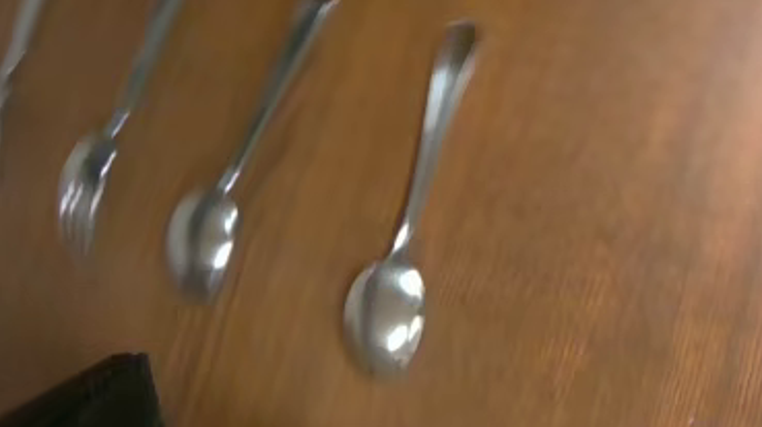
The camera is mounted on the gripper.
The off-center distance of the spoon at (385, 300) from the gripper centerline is 4.5 cm left.
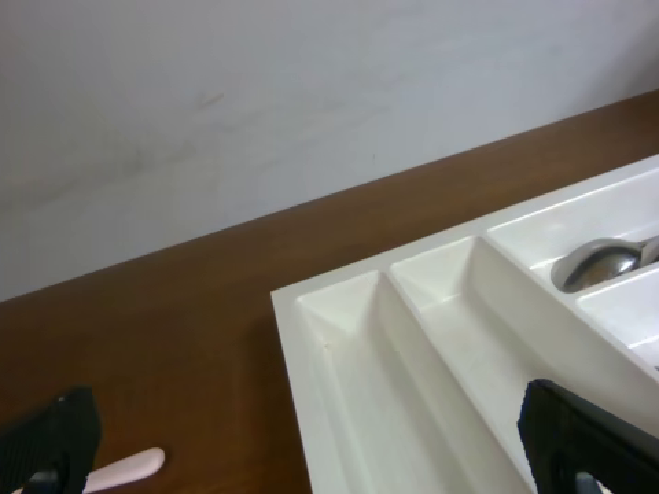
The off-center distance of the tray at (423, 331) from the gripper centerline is 7.4 cm right.
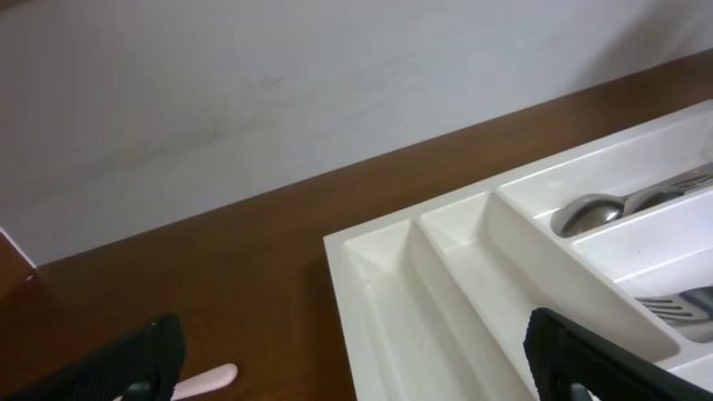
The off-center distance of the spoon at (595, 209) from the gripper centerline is 22.8 cm right.
